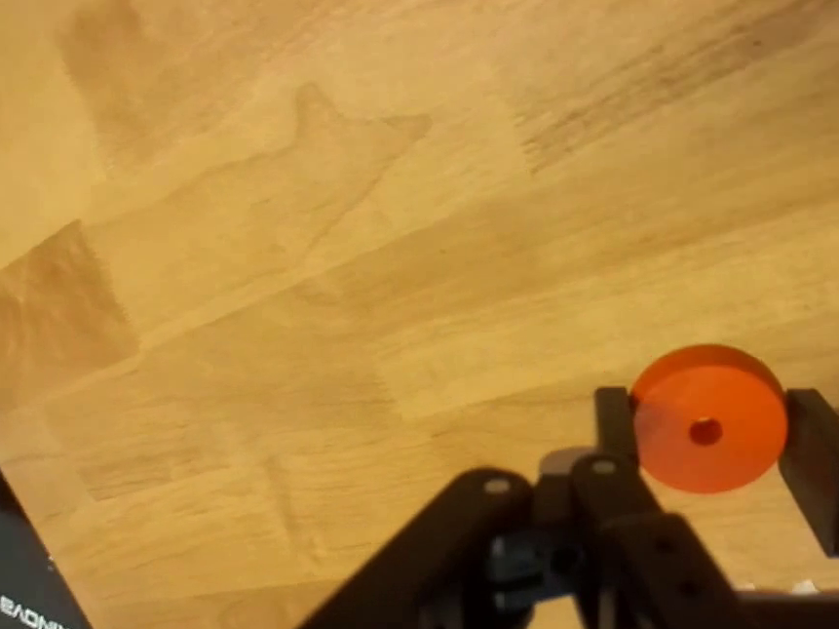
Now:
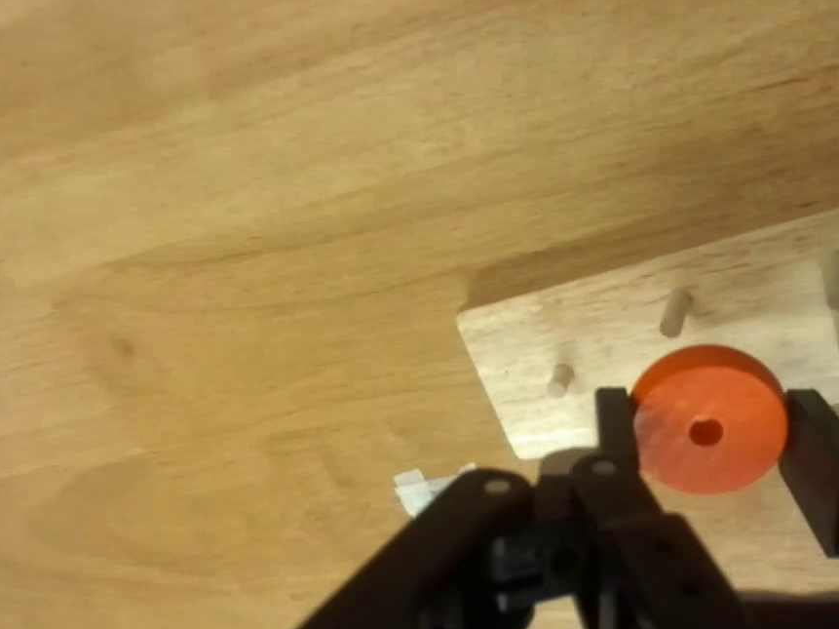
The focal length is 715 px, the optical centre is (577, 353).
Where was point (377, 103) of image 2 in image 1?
[747, 270]
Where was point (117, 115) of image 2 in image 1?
[513, 287]
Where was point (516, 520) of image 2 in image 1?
on the gripper
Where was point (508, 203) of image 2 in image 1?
out of view
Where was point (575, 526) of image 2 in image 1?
on the gripper
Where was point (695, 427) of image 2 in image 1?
moved
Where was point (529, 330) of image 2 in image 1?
out of view
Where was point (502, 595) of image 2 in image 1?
on the gripper
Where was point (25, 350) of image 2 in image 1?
[402, 471]
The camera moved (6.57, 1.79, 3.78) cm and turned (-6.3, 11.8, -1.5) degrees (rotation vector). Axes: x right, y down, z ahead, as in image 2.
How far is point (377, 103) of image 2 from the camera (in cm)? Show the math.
In image 1: (747, 270)
Lens distortion: small
Corrected for the turn = (747, 270) rotated by (6.3, -11.8, 1.5) degrees = (601, 195)
Parallax in x = 601 − 377 = 224 px
Pixels from centre = 601 − 577 = 24 px
Depth = (focal length × move right − pixels from centre × move ahead) / parallax = (715 × 6.57 − 24 × 3.78) / 224 = (4697.55 − 90.72) / 224 = 4606.83 / 224 = 20.6 cm
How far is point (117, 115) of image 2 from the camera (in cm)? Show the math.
In image 1: (513, 287)
Lens distortion: small
Corrected for the turn = (513, 287) rotated by (6.3, -11.8, 1.5) degrees = (360, 198)
Parallax in x = 360 − 117 = 243 px
Pixels from centre = 360 − 577 = -217 px
Depth = (focal length × move right − pixels from centre × move ahead) / parallax = (715 × 6.57 − (-217) × 3.78) / 243 = (4697.55 − (-820.26)) / 243 = 5517.81 / 243 = 22.7 cm
